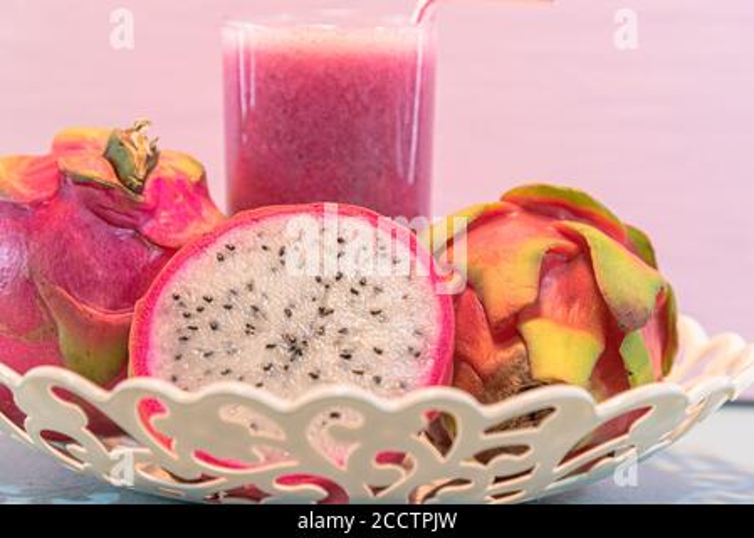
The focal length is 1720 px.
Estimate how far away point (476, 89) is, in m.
0.775
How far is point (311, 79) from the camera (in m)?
0.608
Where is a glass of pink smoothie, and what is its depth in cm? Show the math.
Position in the image: (329, 111)
Endpoints: (225, 96), (432, 125)
Apparent size = √((432 - 225)² + (125 - 96)²) = 209 px
True size ≈ 7.4 cm
Distance from the camera = focal length · true size / apparent size = 1720 · 7.4 / 209 = 60.9 cm
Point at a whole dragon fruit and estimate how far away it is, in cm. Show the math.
Position in the image: (558, 300)
Endpoints: (434, 229), (669, 363)
Apparent size = √((669 - 434)² + (363 - 229)²) = 271 px
True size ≈ 8.4 cm
Distance from the camera = focal length · true size / apparent size = 1720 · 8.4 / 271 = 53.3 cm
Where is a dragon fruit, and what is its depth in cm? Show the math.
Position in the image: (296, 315)
Endpoints: (135, 325), (450, 301)
Apparent size = √((450 - 135)² + (325 - 301)²) = 316 px
True size ≈ 9.8 cm
Distance from the camera = focal length · true size / apparent size = 1720 · 9.8 / 316 = 53.3 cm
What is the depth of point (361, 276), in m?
0.539
